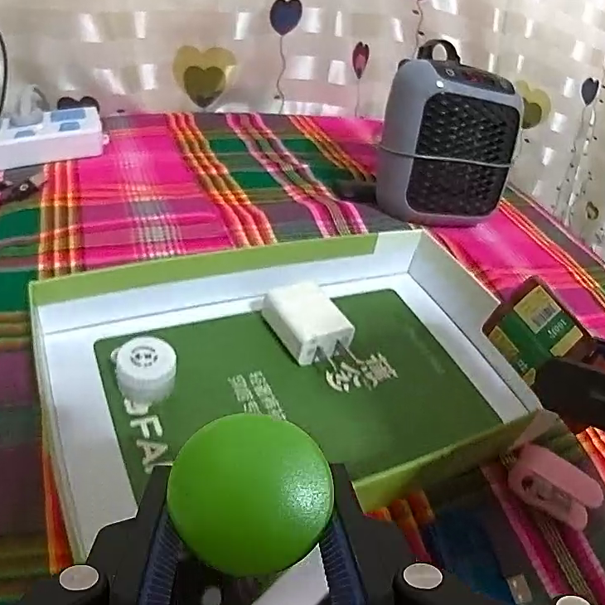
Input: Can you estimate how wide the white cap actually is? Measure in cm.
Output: 2.9
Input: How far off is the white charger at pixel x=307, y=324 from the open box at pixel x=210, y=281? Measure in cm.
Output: 5.9
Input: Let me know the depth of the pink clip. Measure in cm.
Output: 19.4
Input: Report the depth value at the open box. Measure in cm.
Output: 27.3
